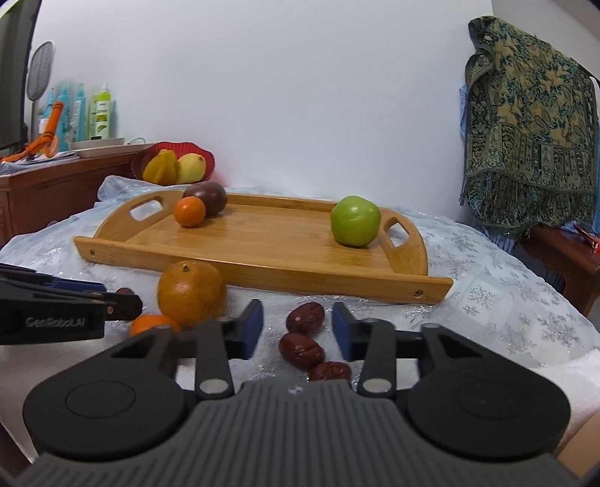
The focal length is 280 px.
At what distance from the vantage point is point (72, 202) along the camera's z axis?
442 mm

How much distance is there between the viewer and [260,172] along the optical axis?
30.97 inches

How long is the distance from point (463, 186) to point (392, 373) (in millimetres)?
791

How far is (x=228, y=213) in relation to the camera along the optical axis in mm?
412

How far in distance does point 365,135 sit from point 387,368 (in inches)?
29.59

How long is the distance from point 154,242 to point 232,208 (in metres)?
0.165

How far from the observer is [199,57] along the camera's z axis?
680 mm

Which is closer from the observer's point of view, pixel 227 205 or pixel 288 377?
pixel 288 377

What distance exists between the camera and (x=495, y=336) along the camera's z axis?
0.617ft

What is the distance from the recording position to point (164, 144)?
2.322 feet

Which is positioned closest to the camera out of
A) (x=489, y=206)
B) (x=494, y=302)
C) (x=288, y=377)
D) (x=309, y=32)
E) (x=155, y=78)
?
(x=288, y=377)

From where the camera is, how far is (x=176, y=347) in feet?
0.261

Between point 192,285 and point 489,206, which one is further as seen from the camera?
point 489,206

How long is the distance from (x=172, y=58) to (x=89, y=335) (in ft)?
2.939

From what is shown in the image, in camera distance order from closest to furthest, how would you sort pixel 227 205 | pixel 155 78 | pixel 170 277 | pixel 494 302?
1. pixel 170 277
2. pixel 494 302
3. pixel 227 205
4. pixel 155 78

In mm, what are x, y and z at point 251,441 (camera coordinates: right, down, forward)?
(-8, 37, 40)

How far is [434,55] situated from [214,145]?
0.715 m

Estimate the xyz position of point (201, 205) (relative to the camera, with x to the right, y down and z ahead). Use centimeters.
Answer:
(-12.4, -4.4, 34.4)

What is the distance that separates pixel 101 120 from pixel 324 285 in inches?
32.31

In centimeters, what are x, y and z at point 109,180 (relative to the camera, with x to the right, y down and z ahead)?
(-39.9, -12.6, 48.7)

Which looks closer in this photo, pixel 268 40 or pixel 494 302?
pixel 494 302

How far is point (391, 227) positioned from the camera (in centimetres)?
41.8

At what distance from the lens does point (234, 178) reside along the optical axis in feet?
2.624
